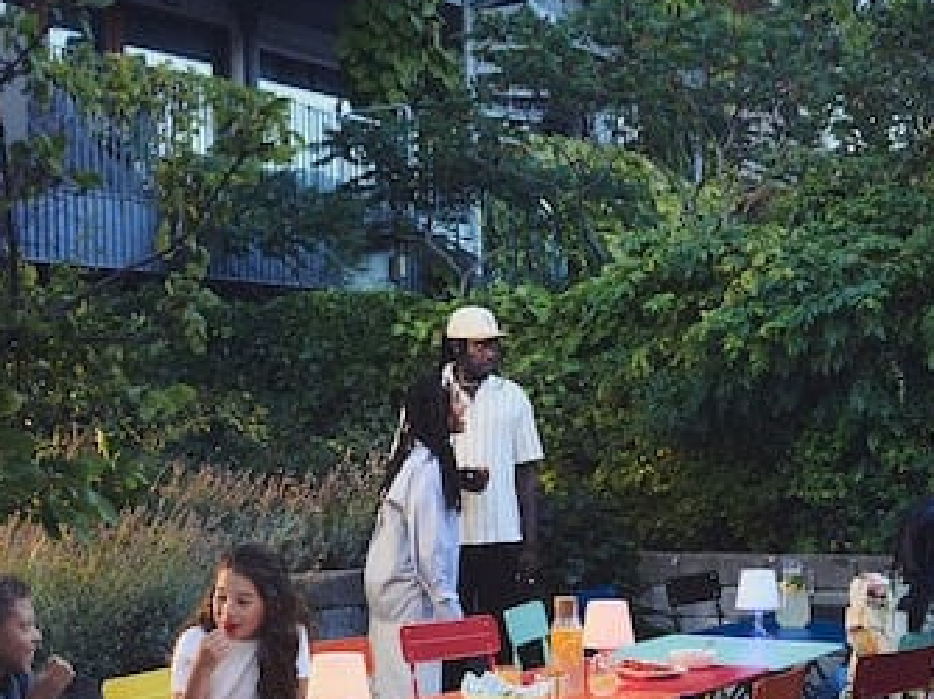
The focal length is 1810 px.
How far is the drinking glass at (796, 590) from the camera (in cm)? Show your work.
Edge pixels: (794, 559), (793, 631)
True size ≈ 25.5 cm
Size in pixels = √((794 - 793)² + (631 - 559)²) = 72 px
Depth = focal length × true size / size in pixels = 1810 × 25.5 / 72 = 641.0 cm
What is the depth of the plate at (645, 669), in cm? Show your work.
Edge pixels: (614, 669), (685, 669)
True size ≈ 22.2 cm
Size in pixels = 685 - 614 = 71 px
Depth = focal length × true size / size in pixels = 1810 × 22.2 / 71 = 565.9 cm
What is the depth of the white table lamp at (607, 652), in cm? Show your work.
Edge pixels: (605, 598), (608, 695)
True size ≈ 31.2 cm
Size in pixels = √((608 - 605)² + (695 - 598)²) = 97 px
Depth = focal length × true size / size in pixels = 1810 × 31.2 / 97 = 582.2 cm
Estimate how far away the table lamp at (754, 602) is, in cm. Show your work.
Edge pixels: (757, 567), (757, 637)
True size ≈ 25.0 cm
Size in pixels = 637 - 567 = 70 px
Depth = focal length × true size / size in pixels = 1810 × 25.0 / 70 = 646.4 cm
